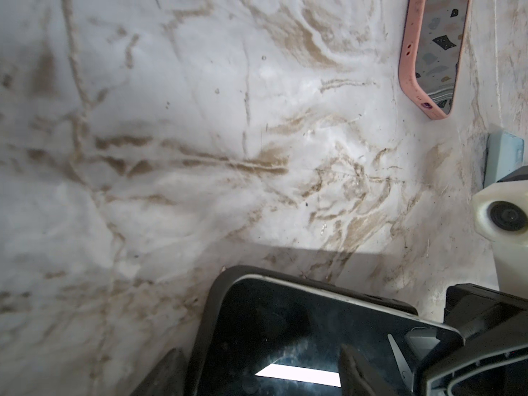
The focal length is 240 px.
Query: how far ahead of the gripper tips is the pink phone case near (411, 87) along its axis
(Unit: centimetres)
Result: 13.0
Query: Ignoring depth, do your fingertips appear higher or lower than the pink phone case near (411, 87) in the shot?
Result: lower
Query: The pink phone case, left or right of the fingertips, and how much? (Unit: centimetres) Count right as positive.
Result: 10.8
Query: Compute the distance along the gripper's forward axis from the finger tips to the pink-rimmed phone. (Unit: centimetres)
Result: 15.7
